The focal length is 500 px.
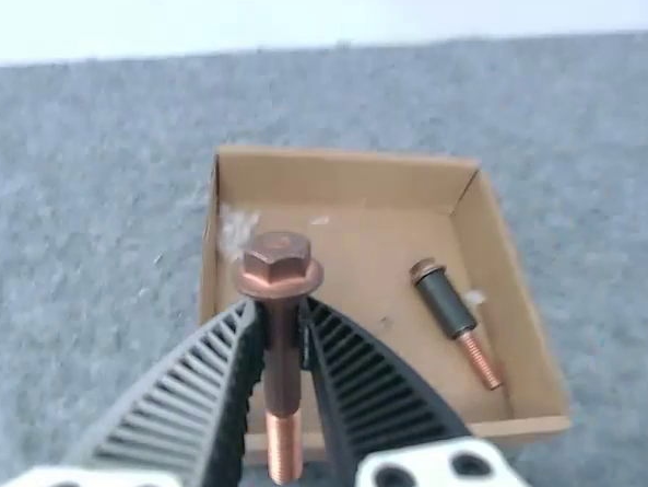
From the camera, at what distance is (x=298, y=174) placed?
1.006 ft

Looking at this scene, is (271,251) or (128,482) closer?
(128,482)

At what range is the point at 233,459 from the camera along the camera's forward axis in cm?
9.1

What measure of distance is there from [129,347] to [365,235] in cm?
15.5

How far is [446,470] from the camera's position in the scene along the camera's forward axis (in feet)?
0.240

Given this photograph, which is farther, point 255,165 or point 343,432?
point 255,165

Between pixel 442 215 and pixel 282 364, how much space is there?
0.242 m

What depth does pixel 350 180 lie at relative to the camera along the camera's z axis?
314 mm

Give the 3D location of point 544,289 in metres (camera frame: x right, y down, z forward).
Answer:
(0.140, 0.029, 0.317)

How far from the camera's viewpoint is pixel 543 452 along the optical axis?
0.841 ft

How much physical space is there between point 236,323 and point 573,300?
0.270m

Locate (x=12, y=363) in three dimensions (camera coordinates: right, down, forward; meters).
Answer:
(-0.156, 0.060, 0.247)

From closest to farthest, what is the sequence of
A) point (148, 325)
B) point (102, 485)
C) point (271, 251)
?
point (102, 485) < point (271, 251) < point (148, 325)

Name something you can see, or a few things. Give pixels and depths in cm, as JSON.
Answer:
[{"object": "copper bolt", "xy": [282, 371], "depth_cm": 12.5}]

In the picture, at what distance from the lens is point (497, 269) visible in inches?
11.62

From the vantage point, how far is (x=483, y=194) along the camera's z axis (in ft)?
1.025

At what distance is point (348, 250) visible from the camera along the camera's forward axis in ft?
1.027
